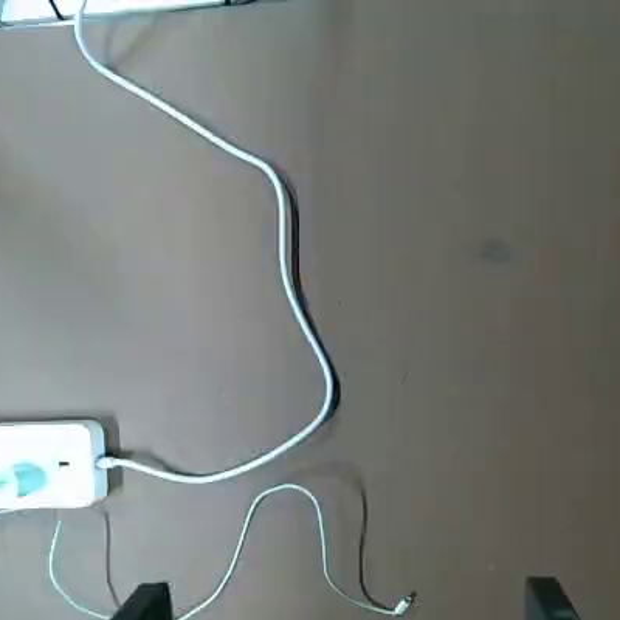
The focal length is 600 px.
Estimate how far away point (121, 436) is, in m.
0.638
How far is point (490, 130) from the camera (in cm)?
59.1
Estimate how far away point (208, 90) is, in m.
0.605
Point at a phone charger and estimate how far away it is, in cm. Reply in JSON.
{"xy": [39, 464], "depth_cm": 61.6}
